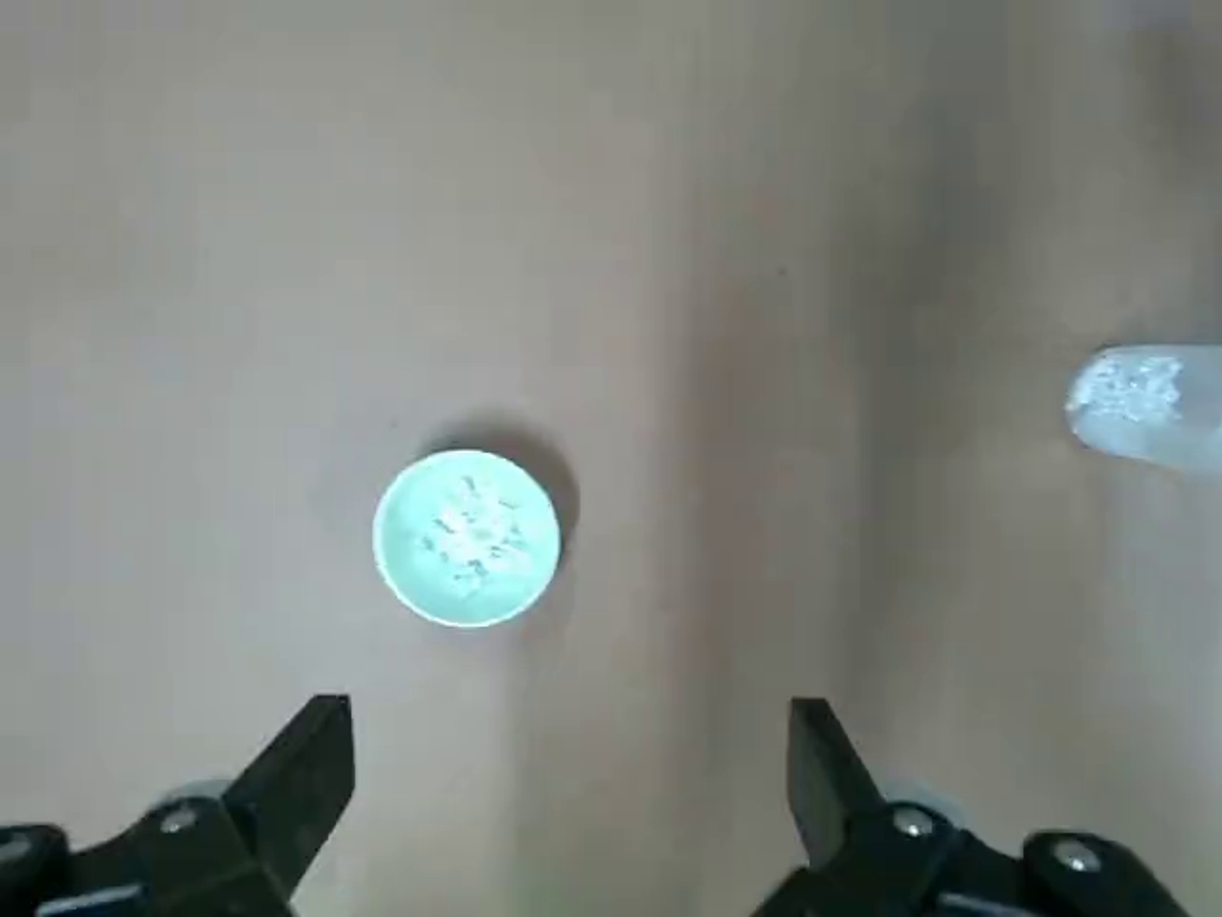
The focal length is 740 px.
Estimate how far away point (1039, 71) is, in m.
0.58
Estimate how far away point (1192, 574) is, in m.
0.65
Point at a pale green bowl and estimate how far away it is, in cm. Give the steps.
Pixel: (464, 524)
Edge pixels: (373, 539), (560, 539)
Apparent size = 560 − 373 = 187 px
Actual size ≈ 13.9 cm
Depth = focal length × actual size ÷ apparent size = 740 × 13.9 ÷ 187 = 55.0 cm
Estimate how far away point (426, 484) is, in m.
0.57
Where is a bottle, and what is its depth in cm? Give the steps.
Pixel: (1142, 402)
Edge pixels: (1143, 346), (1143, 459)
Apparent size = 459 − 346 = 113 px
Actual size ≈ 8.8 cm
Depth = focal length × actual size ÷ apparent size = 740 × 8.8 ÷ 113 = 57.6 cm
